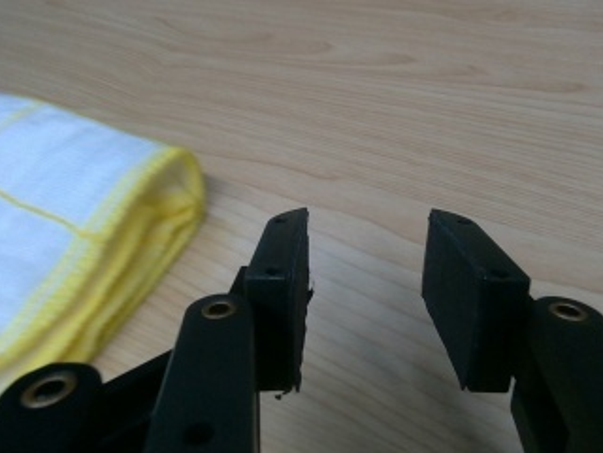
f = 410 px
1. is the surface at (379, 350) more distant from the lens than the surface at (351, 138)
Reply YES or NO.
NO.
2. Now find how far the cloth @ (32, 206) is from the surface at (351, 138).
13.2 cm.
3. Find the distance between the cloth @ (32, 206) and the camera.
15.9 cm.
